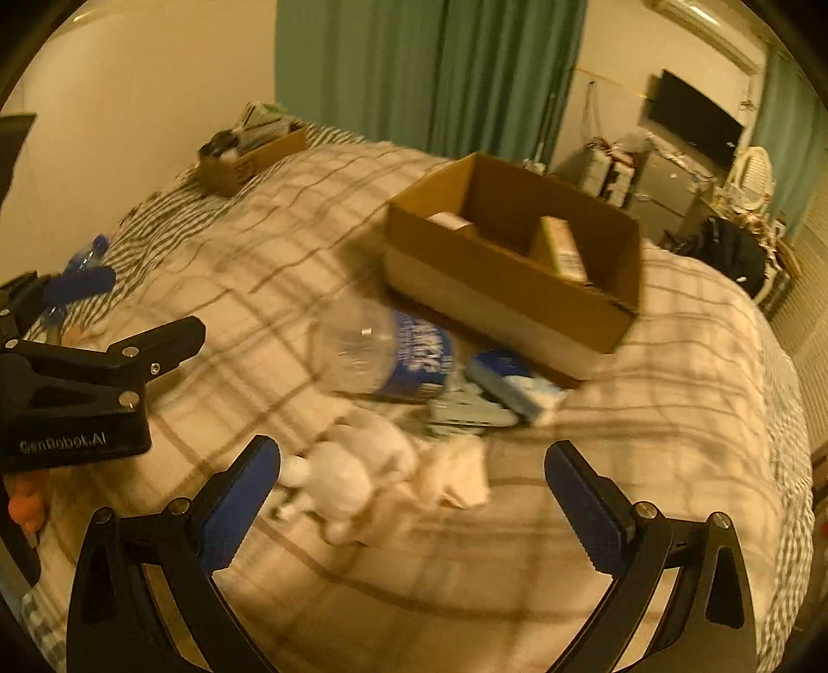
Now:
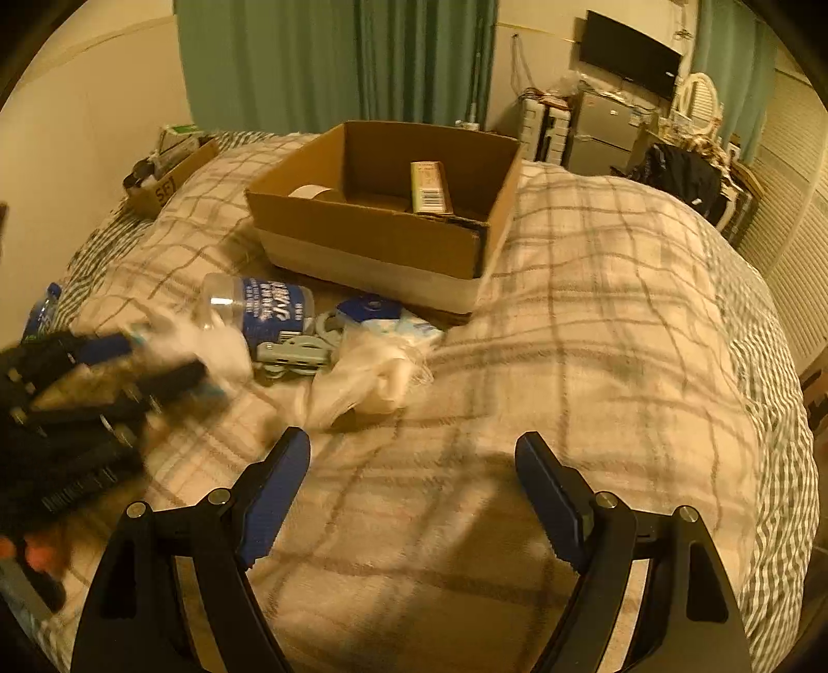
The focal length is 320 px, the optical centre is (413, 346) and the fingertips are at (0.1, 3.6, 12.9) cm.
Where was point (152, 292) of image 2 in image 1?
[255, 287]
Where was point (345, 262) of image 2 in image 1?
[488, 310]
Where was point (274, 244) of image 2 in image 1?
[400, 266]
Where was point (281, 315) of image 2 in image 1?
[429, 366]
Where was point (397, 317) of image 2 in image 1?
[531, 375]
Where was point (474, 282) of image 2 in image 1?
[606, 356]
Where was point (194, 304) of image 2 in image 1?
[309, 315]
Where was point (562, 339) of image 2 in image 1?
[673, 422]
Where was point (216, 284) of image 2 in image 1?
[360, 311]
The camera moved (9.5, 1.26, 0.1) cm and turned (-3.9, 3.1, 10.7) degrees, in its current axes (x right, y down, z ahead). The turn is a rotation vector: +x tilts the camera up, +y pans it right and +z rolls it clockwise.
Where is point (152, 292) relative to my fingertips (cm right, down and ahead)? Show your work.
Match in image 1: (255, 287)
Lens distortion: too large to triangulate
Estimated depth ≈ 21.6 cm
Right of the camera ≈ -23.8 cm
Down from the camera ≈ -4.9 cm
Offset = (right, down, depth) − fingertips = (-23.8, -4.9, 21.6) − (0.1, 3.6, 12.9) = (-23.9, -8.5, 8.7) cm
Is that point where the fingertips would close? no
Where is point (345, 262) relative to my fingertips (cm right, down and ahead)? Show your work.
Match in image 1: (488, 310)
Lens distortion: small
Corrected for the turn = (488, 310) rotated by (3.9, -3.1, -10.7) degrees = (461, 277)
Parallax in x = 461 − 345 = 116 px
Pixels from centre = 461 − 413 = 48 px
Depth = (focal length × move right − pixels from centre × move ahead) / parallax = (320 × 9.5 − 48 × 0.1) / 116 = (3040 − 4.8) / 116 = 3035.2 / 116 = 26.2 cm
Right of the camera ≈ -5.8 cm
Down from the camera ≈ -7.2 cm
Offset = (right, down, depth) − fingertips = (-5.8, -7.2, 26.2) − (0.1, 3.6, 12.9) = (-5.9, -10.8, 13.3) cm
Is that point where the fingertips would close? no
